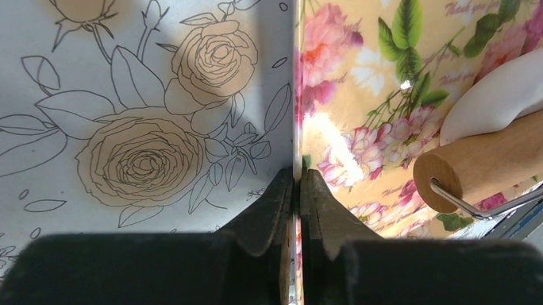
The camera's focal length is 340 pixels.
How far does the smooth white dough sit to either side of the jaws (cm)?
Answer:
right: 11.7
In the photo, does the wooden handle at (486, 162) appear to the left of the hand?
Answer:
no
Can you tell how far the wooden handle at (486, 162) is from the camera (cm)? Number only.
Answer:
15.8
